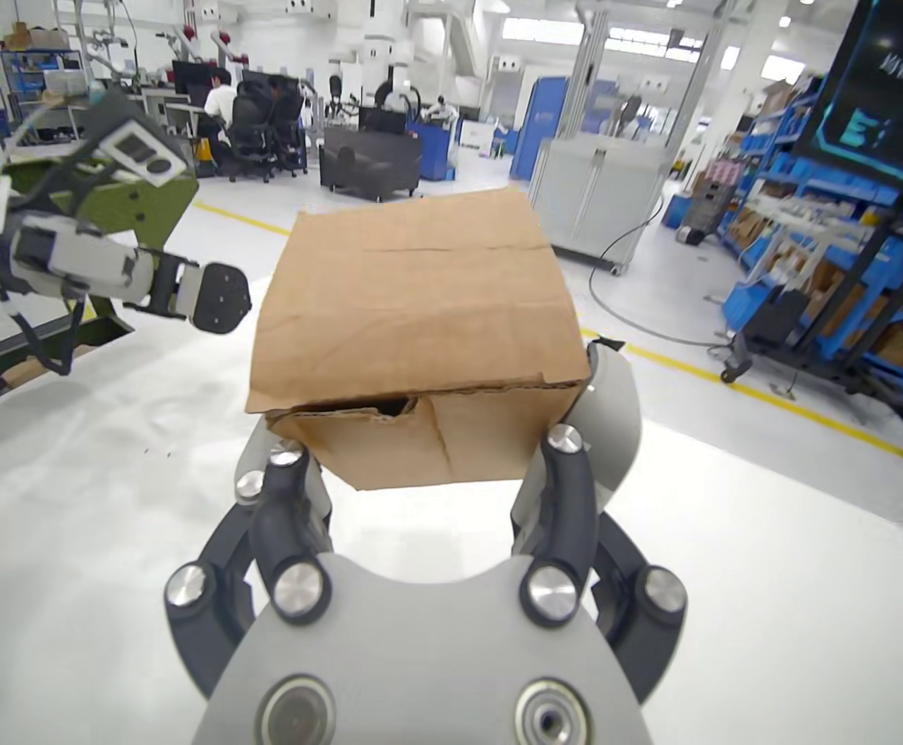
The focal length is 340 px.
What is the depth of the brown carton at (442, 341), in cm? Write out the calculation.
Physical size ≈ 8.1 cm
Edges: (252, 364), (577, 326)
Size in pixels = √((577 − 252)² + (364 − 326)²) = 327 px
Depth = focal length × physical size / size in pixels = 340 × 8.1 / 327 = 8.4 cm
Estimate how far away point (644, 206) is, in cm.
251.7
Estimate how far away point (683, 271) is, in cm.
322.3
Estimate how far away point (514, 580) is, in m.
0.061
